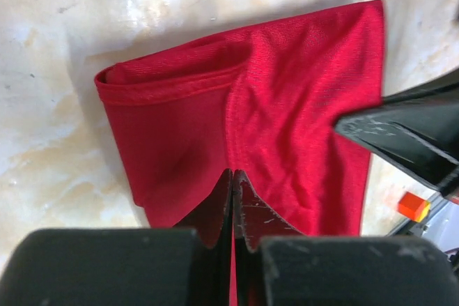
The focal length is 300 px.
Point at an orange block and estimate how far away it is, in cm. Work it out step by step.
Location: (412, 205)
Edge pixels: (408, 217), (418, 196)
Apparent size = sqrt((418 - 408)**2 + (217 - 196)**2) = 23 px
Real size ~ 3.3 cm
Depth = focal length * real size / apparent size = 300 * 3.3 / 23 = 43.0 cm
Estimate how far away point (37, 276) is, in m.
0.030
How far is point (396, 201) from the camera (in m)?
0.422
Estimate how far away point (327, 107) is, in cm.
20.2
